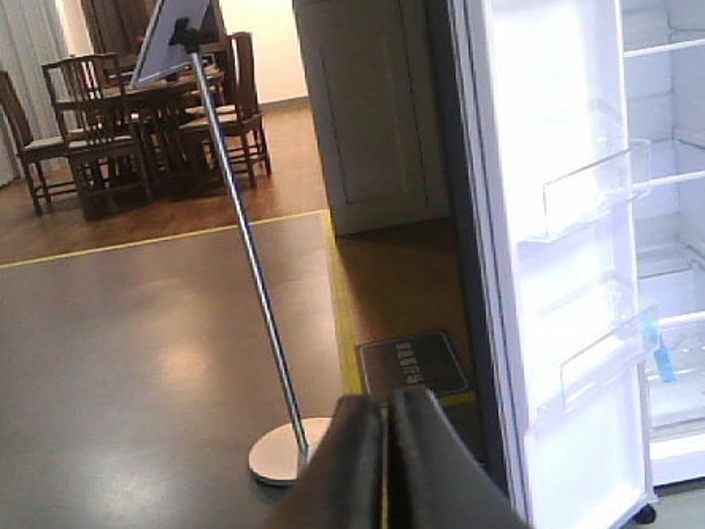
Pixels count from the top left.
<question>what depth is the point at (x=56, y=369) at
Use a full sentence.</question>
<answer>The z-distance from the camera to the point at (x=56, y=369) is 2.85 m.</answer>
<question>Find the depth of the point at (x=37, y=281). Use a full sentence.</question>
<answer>The range from the camera to the point at (x=37, y=281) is 4.02 m.</answer>
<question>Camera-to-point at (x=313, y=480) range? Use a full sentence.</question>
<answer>From where the picture was taken, the point at (x=313, y=480) is about 0.09 m away.</answer>
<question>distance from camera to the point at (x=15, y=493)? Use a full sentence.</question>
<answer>Relative to the camera, the point at (x=15, y=493) sits at a depth of 2.07 m.</answer>
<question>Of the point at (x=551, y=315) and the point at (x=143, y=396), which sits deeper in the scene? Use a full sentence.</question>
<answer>Depth comparison of the point at (x=551, y=315) and the point at (x=143, y=396): the farther is the point at (x=143, y=396).</answer>
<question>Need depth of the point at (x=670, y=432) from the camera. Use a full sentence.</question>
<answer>The estimated depth of the point at (x=670, y=432) from the camera is 1.59 m.</answer>
